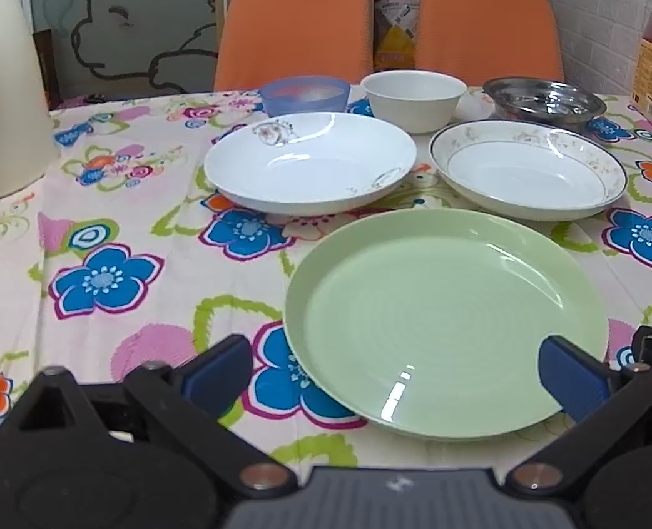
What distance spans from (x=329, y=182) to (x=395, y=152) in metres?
0.06

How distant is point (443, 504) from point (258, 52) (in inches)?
41.30

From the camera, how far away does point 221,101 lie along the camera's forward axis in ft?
1.92

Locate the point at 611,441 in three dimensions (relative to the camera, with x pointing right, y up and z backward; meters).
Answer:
(0.045, -0.031, -0.062)

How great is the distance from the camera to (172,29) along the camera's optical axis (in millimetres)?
1410

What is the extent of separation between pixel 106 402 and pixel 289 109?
401 mm

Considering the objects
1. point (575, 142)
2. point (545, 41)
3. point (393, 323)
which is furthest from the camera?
point (545, 41)

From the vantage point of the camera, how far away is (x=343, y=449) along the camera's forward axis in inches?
7.78

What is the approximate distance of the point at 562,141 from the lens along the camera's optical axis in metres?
0.40

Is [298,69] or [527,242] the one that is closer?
[527,242]

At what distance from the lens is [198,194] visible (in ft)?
1.27

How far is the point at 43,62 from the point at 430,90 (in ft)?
5.08

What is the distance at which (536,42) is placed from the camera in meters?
0.93

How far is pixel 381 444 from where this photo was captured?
0.20 meters

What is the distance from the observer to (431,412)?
209mm

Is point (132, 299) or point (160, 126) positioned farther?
point (160, 126)

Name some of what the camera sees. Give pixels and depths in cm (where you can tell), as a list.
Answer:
- white deep plate (311,167): 41.5 cm
- gold-rimmed deep plate (526,167): 40.1 cm
- steel bowl (543,99)
- blue bowl (304,93)
- white bowl (413,99)
- green plate (445,317): 25.8 cm

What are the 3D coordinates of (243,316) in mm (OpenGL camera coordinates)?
(-49, -31, -270)
